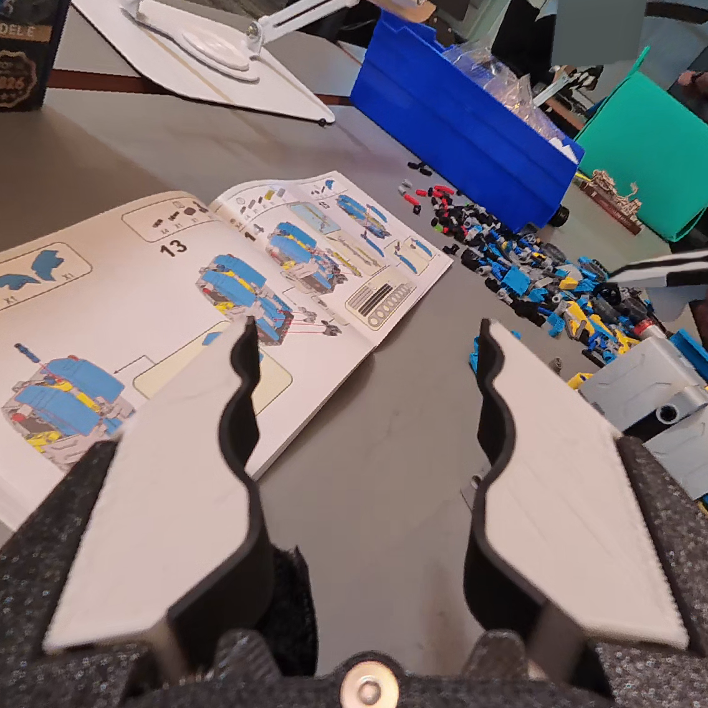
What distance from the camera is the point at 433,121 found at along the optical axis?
590 mm

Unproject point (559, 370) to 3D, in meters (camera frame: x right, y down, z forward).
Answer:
(0.169, 0.014, 0.402)

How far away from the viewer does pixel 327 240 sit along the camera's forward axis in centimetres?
32.4

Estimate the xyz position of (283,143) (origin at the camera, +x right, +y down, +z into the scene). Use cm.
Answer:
(-5.8, -17.6, 43.2)

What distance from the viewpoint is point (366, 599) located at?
0.590 ft

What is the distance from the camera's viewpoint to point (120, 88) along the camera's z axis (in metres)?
0.351

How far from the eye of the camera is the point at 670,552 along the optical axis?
0.068 metres

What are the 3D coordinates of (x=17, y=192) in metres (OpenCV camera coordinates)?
(-0.149, -0.071, 0.234)

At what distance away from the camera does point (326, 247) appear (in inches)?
12.43

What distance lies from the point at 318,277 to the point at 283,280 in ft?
0.142

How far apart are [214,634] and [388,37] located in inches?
25.18

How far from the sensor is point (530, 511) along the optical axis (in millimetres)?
75

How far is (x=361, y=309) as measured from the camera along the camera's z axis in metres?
0.297

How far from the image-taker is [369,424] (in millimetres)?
245

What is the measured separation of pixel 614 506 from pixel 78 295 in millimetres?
196
